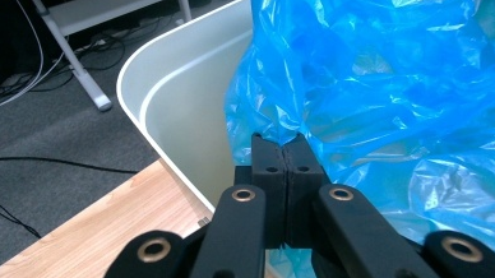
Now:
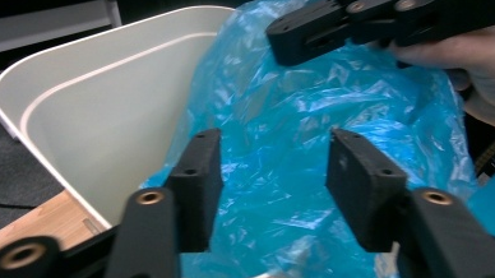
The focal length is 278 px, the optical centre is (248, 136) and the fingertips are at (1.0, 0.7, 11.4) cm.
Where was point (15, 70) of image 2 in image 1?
[133, 62]
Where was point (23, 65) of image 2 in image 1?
[138, 57]
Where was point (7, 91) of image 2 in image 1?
[127, 83]
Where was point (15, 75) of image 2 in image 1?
[133, 67]
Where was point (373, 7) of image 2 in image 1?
out of view
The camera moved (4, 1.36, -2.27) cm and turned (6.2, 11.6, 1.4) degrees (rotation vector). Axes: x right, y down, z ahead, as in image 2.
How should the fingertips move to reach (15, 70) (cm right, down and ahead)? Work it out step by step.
Match in image 1: (133, 62)
Lens distortion: small
Corrected for the turn = (133, 62) rotated by (-6.2, -11.6, -1.4) degrees = (62, 91)
Parallax in x = 62 - 15 = 47 px
Pixels from centre = 62 - 248 = -186 px
Depth = (focal length × move right - pixels from centre × move ahead) / parallax = (278 × 4 - (-186) × (-2.27)) / 47 = (1112 - 422.22) / 47 = 689.78 / 47 = 14.7 cm
Right of the camera = (x - centre x) × depth / focal length = (15 - 248) × 14.7 / 278 = -12.3 cm
Down from the camera = (y - centre y) × depth / focal length = (70 - 136) × 14.7 / 278 = -3.5 cm
Offset = (right, down, depth) - fingertips = (-12.3, -3.5, 14.7) - (1.0, 0.7, 11.4) = (-13.3, -4.2, 3.3) cm
Between the fingers? no
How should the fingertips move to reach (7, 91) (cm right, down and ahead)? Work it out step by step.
Match in image 1: (127, 83)
Lens distortion: small
Corrected for the turn = (127, 83) rotated by (-6.2, -11.6, -1.4) degrees = (54, 113)
Parallax in x = 54 - 7 = 47 px
Pixels from centre = 54 - 248 = -194 px
Depth = (focal length × move right - pixels from centre × move ahead) / parallax = (278 × 4 - (-194) × (-2.27)) / 47 = (1112 - 440.38) / 47 = 671.62 / 47 = 14.3 cm
Right of the camera ≈ -12.6 cm
Down from the camera ≈ -2.3 cm
Offset = (right, down, depth) - fingertips = (-12.6, -2.3, 14.3) - (1.0, 0.7, 11.4) = (-13.6, -3.0, 2.9) cm
Between the fingers? no
